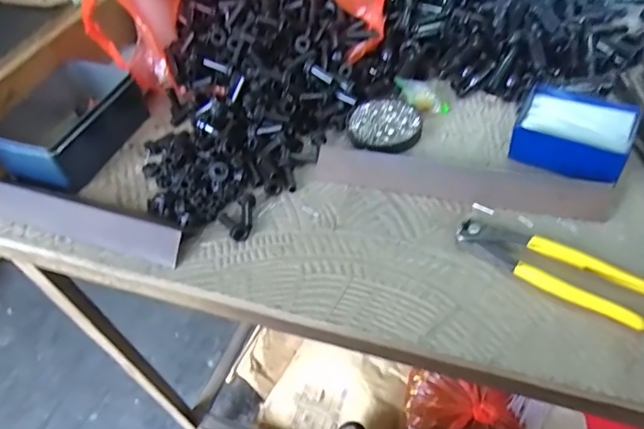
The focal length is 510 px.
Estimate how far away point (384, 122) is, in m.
0.562
